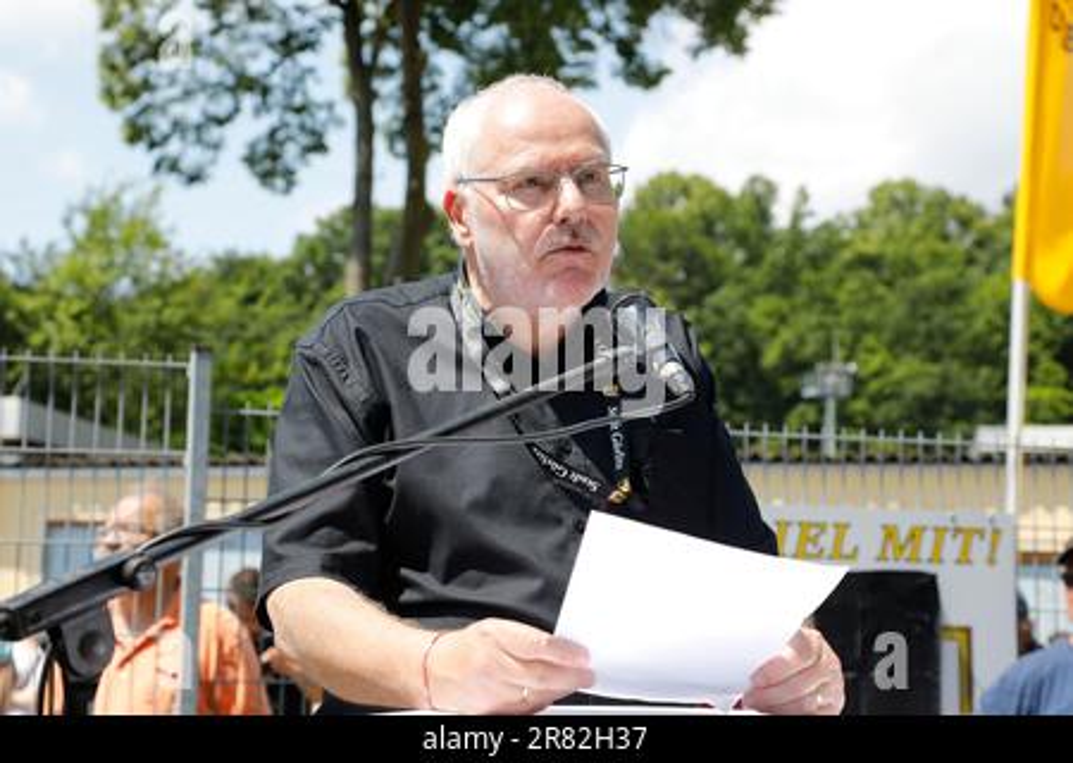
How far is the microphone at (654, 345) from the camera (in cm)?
235.5
